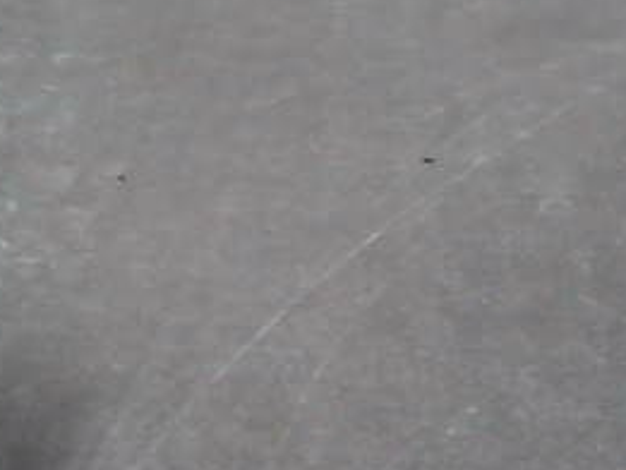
**Question:** the depth at the spot at pixel (528,248)? Measure in cm. Leave out the unit.
**Answer:** 40

**Question:** If I'm looking through this camera, how far away is the spot at pixel (149,377)? Measure in cm. Leave out the unit.
**Answer:** 32

**Question:** Looking at this photo, is the spot at pixel (34,461) or the spot at pixel (608,236) farther from where the picture was taken?
**Answer:** spot at pixel (608,236)

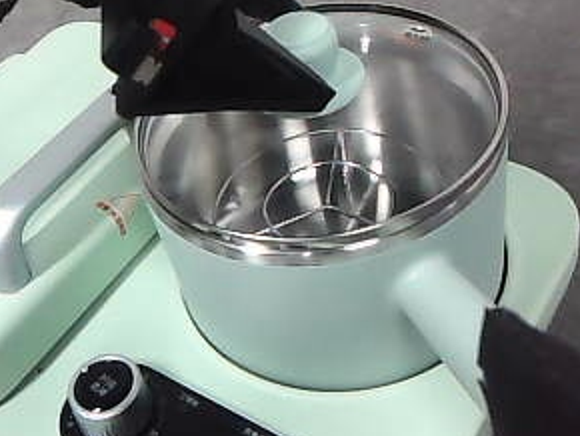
**Question:** the depth at the spot at pixel (15,195)? Measure in cm. Leave out the unit.
**Answer:** 40

**Question:** If I'm looking through this camera, how far away is the spot at pixel (147,417)? Measure in cm. Leave out the unit.
**Answer:** 39

**Question:** Looking at this photo, is the spot at pixel (79,241) or the spot at pixel (425,217) farther from where the picture was taken?
**Answer:** spot at pixel (79,241)

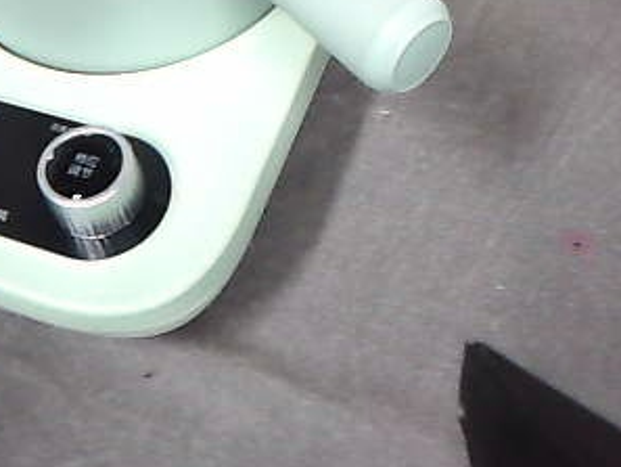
**Question:** the depth at the spot at pixel (191,128)? Measure in cm. Leave out the unit.
**Answer:** 33

**Question:** If I'm looking through this camera, how far away is the spot at pixel (435,126)? Measure in cm. Leave out the unit.
**Answer:** 39

**Question:** Looking at this photo, is the spot at pixel (346,32) or the spot at pixel (555,204) farther from where the picture was taken?
**Answer:** spot at pixel (555,204)

